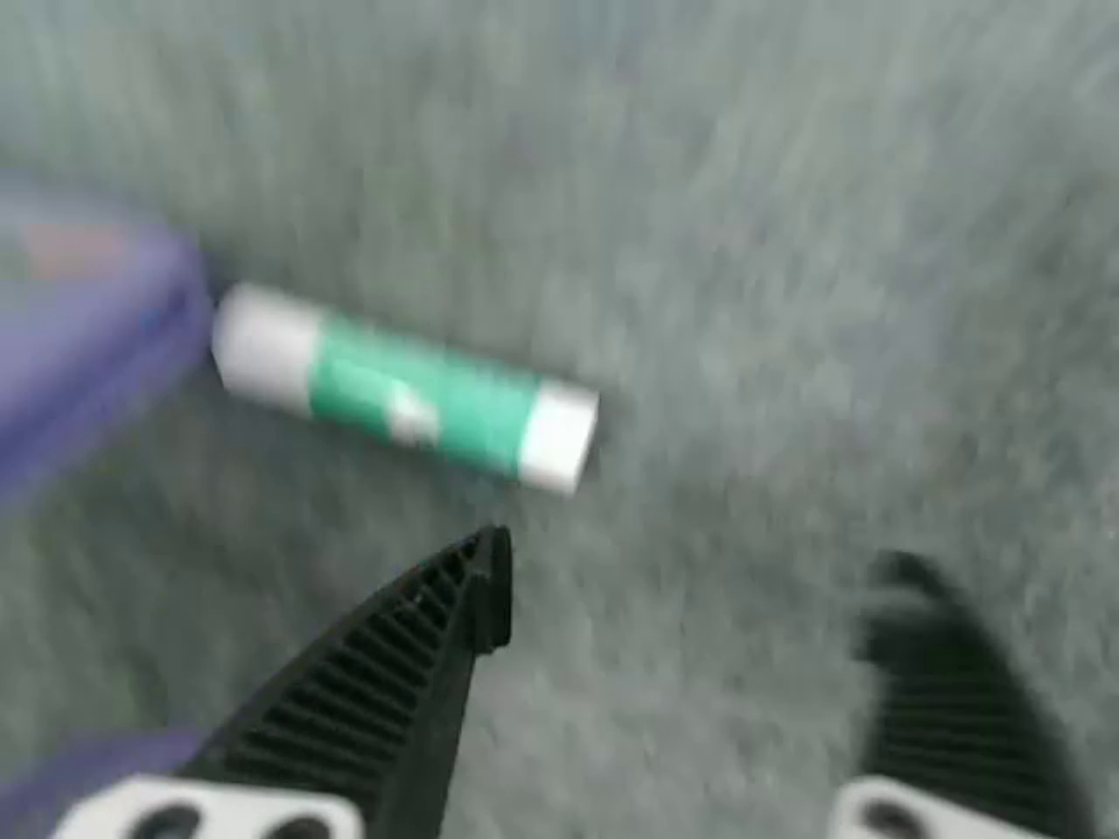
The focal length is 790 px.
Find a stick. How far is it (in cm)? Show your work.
Position in the image: (406, 388)
Endpoints: (213, 329), (590, 446)
Size in pixels = sqrt((590 - 213)^2 + (446 - 329)^2) = 395 px
True size ≈ 8.7 cm
Distance = focal length * true size / size in pixels = 790 * 8.7 / 395 = 17.4 cm
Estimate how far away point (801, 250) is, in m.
0.19
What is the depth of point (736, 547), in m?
0.18
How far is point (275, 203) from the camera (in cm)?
19.2
